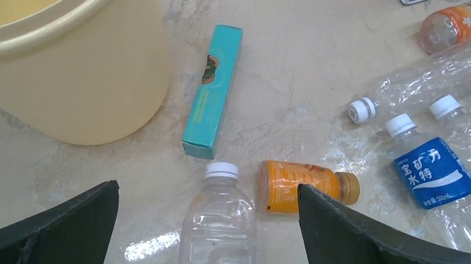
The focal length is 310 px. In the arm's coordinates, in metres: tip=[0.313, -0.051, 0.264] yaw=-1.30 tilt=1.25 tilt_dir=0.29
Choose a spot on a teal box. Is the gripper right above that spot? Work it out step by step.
Teal box: at (208, 107)
Going straight down, the gripper lands at: (221, 231)
Gap right in the picture: about -0.017 m
Gap up in the picture: about 0.154 m
Picture right, in the arm's axes = (cos(yaw), sin(yaw)) = (cos(-1.30), sin(-1.30)) = (0.267, -0.964)
Picture up, in the arm's axes = (-sin(yaw), cos(yaw)) = (0.964, 0.267)
Move = gap right * picture right + gap up * picture up = -0.017 * (0.267, -0.964) + 0.154 * (0.964, 0.267) = (0.144, 0.058) m
New position = tip + move = (0.313, -0.051) + (0.144, 0.058) = (0.457, 0.007) m
Length of the move = sqrt(0.144^2 + 0.058^2) = 0.155 m
Lined up (within 0.02 m)? 0.155 >= 0.02, so no
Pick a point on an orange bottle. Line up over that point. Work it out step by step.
Orange bottle: at (278, 180)
Going straight down, the gripper lands at: (221, 231)
Gap right in the picture: about 0.063 m
Gap up in the picture: about 0.055 m
Picture right, in the arm's axes = (cos(yaw), sin(yaw)) = (cos(-1.30), sin(-1.30)) = (0.267, -0.964)
Picture up, in the arm's axes = (-sin(yaw), cos(yaw)) = (0.964, 0.267)
Move = gap right * picture right + gap up * picture up = 0.063 * (0.267, -0.964) + 0.055 * (0.964, 0.267) = (0.070, -0.046) m
New position = tip + move = (0.313, -0.051) + (0.070, -0.046) = (0.383, -0.097) m
Length of the move = sqrt(0.070^2 + (-0.046)^2) = 0.084 m
Lined up to begin with (within 0.02 m)? 0.084 >= 0.02, so no
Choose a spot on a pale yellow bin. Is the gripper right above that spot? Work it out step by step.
Pale yellow bin: at (66, 42)
Going straight down, the gripper lands at: (221, 231)
Gap right in the picture: about -0.110 m
Gap up in the picture: about 0.118 m
Picture right, in the arm's axes = (cos(yaw), sin(yaw)) = (cos(-1.30), sin(-1.30)) = (0.267, -0.964)
Picture up, in the arm's axes = (-sin(yaw), cos(yaw)) = (0.964, 0.267)
Move = gap right * picture right + gap up * picture up = -0.110 * (0.267, -0.964) + 0.118 * (0.964, 0.267) = (0.084, 0.138) m
New position = tip + move = (0.313, -0.051) + (0.084, 0.138) = (0.397, 0.087) m
Length of the move = sqrt(0.084^2 + 0.138^2) = 0.162 m
Lined up (within 0.02 m)? 0.162 >= 0.02, so no
